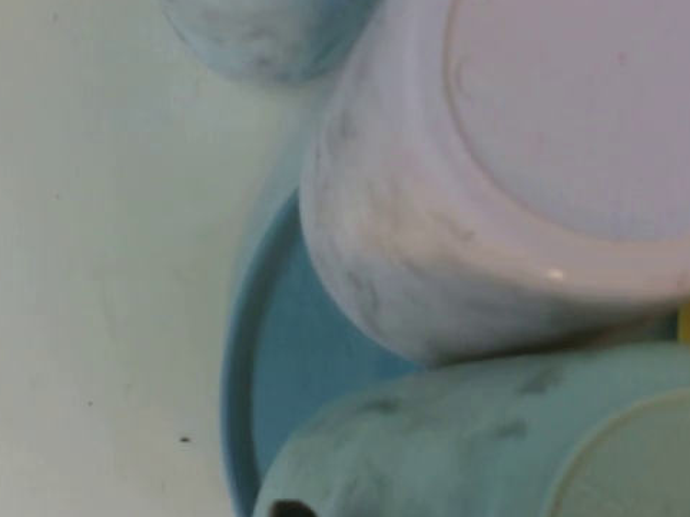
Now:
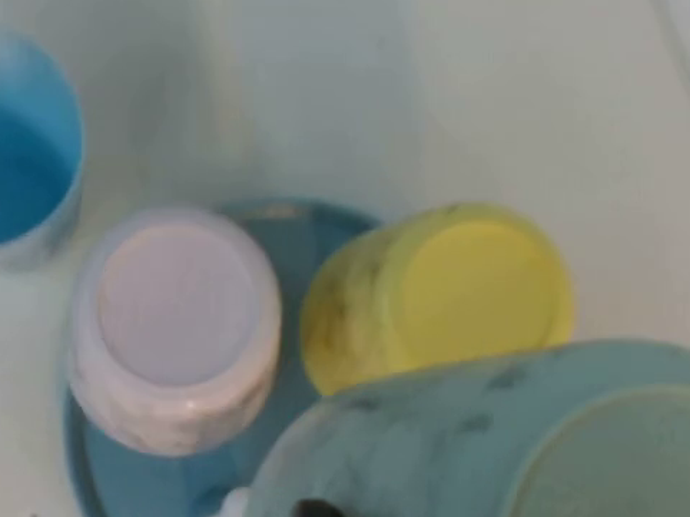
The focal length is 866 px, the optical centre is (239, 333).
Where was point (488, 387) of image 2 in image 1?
on the gripper
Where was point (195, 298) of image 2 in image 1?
out of view
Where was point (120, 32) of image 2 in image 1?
out of view
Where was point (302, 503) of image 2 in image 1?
on the gripper
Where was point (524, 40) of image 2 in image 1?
out of view
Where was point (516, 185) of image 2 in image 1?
out of view
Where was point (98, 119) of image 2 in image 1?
out of view
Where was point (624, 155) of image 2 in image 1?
out of view
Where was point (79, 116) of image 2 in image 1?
out of view
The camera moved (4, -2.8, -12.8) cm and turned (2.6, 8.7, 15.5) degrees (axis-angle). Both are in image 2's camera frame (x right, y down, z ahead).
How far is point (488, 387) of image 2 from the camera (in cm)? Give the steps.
In image 1: it moves with the camera, so can't triangulate
Estimated depth: about 10.6 cm
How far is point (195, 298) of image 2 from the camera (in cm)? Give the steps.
In image 1: out of view, so can't triangulate
Estimated depth: about 23.9 cm
